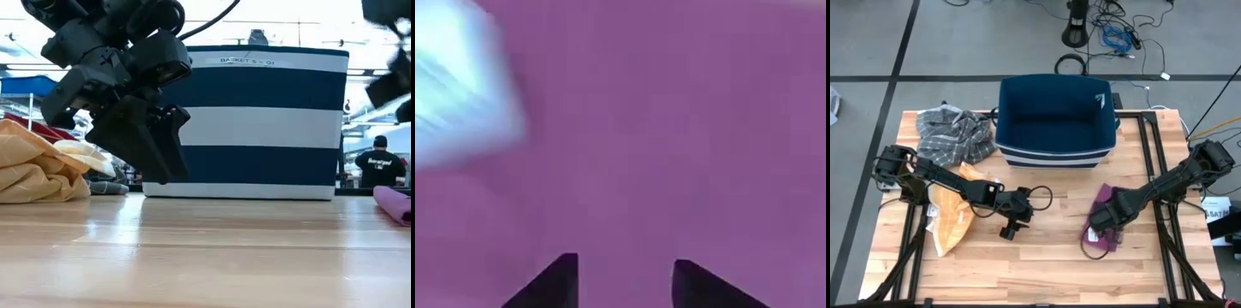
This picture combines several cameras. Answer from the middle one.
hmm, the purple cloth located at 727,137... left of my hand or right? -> Right
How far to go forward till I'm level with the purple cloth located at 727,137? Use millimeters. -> About 35 mm
